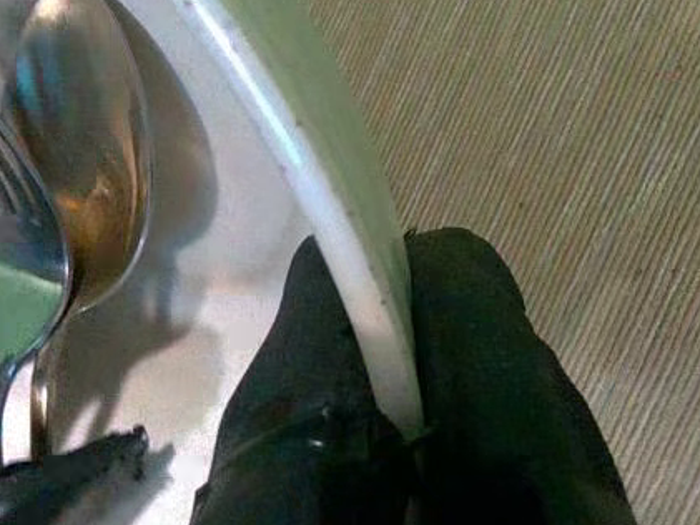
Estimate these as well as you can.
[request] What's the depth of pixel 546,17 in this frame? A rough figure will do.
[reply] Around 13 centimeters.
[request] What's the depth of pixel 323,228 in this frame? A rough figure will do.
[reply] Around 6 centimeters.
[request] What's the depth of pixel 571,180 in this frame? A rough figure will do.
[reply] Around 13 centimeters.
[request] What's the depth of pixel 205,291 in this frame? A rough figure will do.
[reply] Around 13 centimeters.
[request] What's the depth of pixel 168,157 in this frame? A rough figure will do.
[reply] Around 12 centimeters.
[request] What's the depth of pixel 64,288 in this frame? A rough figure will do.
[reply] Around 13 centimeters.
